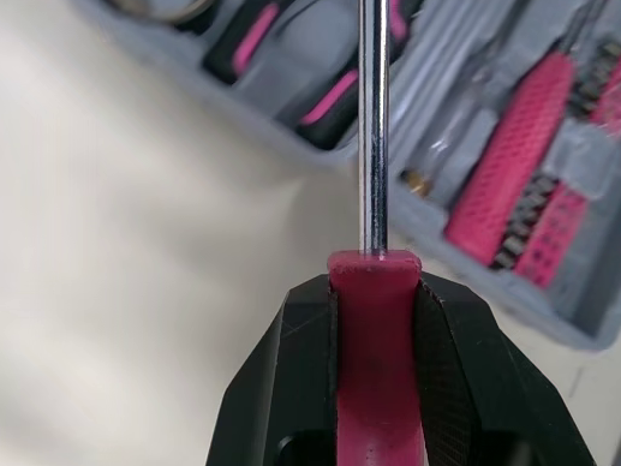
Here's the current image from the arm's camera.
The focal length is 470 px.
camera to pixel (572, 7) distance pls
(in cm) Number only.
21.2
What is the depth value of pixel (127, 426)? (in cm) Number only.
15.3
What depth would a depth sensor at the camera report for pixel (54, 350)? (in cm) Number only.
15.2
